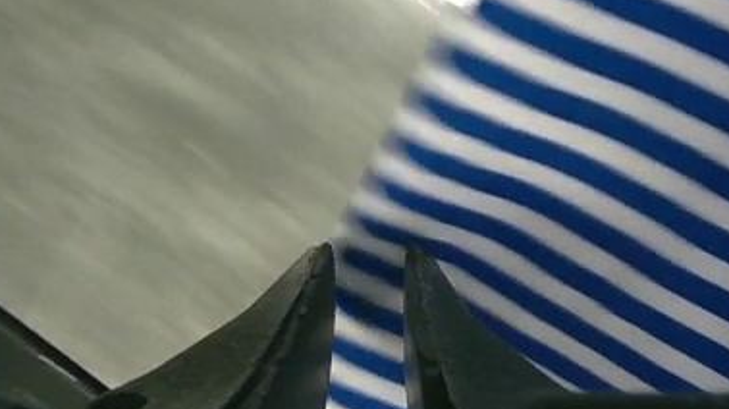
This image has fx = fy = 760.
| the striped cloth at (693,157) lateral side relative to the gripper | Right |
